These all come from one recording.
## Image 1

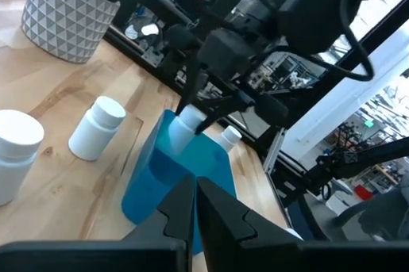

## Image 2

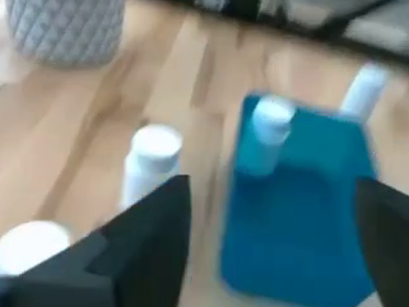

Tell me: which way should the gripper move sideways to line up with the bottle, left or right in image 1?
Left.

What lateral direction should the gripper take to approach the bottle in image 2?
Right.

